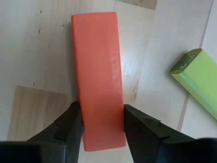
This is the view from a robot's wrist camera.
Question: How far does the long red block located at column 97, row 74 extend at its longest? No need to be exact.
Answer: Approximately 86 mm

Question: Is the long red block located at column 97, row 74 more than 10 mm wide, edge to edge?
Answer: Yes

